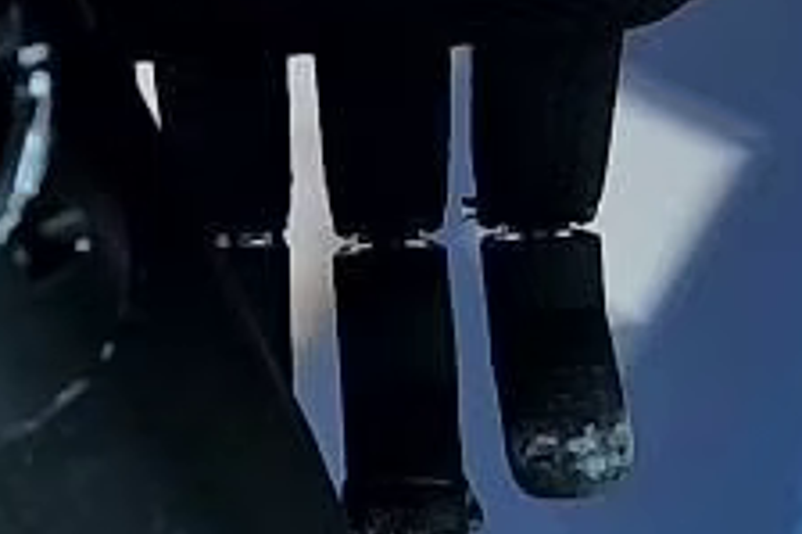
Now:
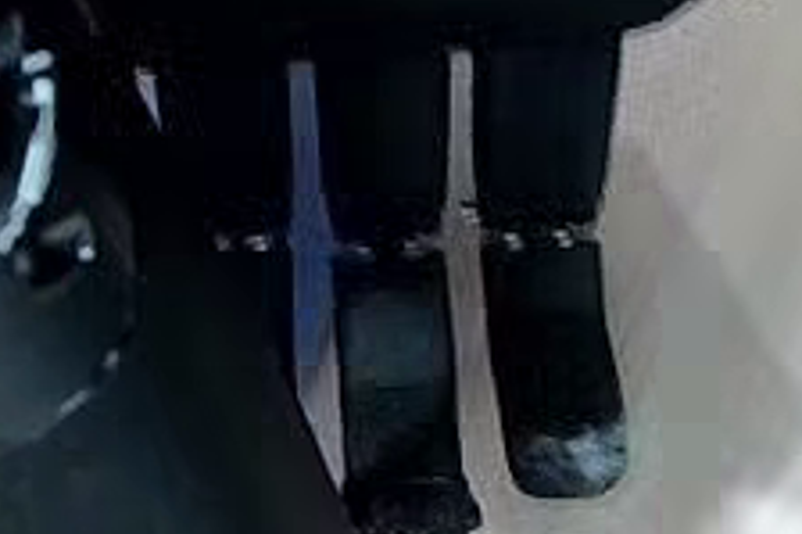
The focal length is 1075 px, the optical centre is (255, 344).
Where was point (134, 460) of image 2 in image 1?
on the gripper
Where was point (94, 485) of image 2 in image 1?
on the gripper
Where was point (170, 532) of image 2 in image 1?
on the gripper
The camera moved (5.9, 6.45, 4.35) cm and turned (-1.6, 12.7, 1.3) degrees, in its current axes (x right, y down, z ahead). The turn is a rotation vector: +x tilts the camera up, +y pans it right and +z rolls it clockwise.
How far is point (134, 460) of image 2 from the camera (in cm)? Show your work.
Match in image 1: it moves with the camera, so can't triangulate
Estimated depth ≈ 6.7 cm
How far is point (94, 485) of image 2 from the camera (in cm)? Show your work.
Match in image 1: it moves with the camera, so can't triangulate
Estimated depth ≈ 6.7 cm
